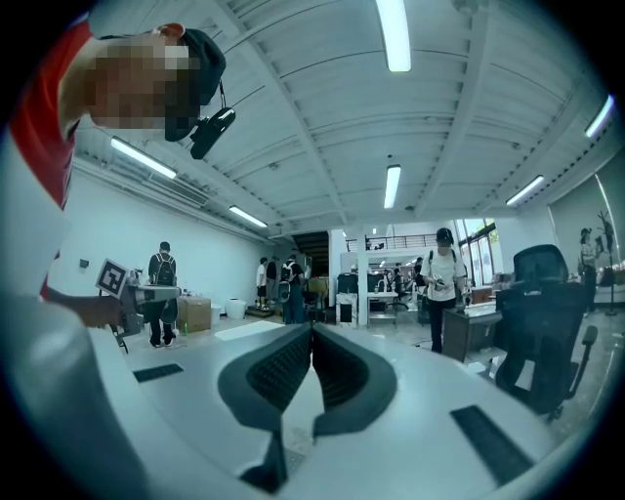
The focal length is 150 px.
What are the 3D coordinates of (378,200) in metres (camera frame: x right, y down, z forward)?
(1.495, -1.198, 3.204)

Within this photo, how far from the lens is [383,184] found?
2.582 metres

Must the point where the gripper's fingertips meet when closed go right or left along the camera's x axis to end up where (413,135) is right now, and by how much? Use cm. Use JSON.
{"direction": "right", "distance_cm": 133.1}

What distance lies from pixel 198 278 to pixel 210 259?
625 millimetres

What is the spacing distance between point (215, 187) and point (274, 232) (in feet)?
8.238

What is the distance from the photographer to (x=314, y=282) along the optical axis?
4.281m

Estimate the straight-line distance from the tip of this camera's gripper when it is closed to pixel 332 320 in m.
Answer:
4.201

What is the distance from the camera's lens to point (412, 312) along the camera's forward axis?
331.9 cm

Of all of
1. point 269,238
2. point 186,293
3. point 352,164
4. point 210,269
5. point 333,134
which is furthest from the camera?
point 269,238

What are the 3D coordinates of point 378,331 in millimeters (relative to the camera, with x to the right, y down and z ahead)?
(1422, 1788, 2914)

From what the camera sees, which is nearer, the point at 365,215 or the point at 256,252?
the point at 365,215

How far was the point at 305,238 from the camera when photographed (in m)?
5.231

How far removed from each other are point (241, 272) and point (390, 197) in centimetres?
467.8

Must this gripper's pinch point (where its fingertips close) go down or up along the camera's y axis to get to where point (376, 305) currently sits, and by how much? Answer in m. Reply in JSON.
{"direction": "down", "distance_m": 1.419}

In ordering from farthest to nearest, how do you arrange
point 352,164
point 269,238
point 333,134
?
point 269,238 → point 352,164 → point 333,134

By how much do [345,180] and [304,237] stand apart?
2.945 metres

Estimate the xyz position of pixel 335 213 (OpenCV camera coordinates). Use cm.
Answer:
(57.3, -105.9, 397.9)

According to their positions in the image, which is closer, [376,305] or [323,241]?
[376,305]

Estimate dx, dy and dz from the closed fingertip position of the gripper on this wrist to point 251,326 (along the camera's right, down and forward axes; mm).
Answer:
(-749, 844, 1466)

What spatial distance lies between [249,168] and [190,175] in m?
1.252

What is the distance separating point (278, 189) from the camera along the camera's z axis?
2900 millimetres

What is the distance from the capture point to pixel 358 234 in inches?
158.15

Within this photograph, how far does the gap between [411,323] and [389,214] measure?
2.989 metres

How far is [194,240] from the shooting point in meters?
3.186

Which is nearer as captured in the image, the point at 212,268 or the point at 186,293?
the point at 186,293

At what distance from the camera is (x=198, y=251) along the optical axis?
3.276 meters

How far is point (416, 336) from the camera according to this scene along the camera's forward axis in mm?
2345
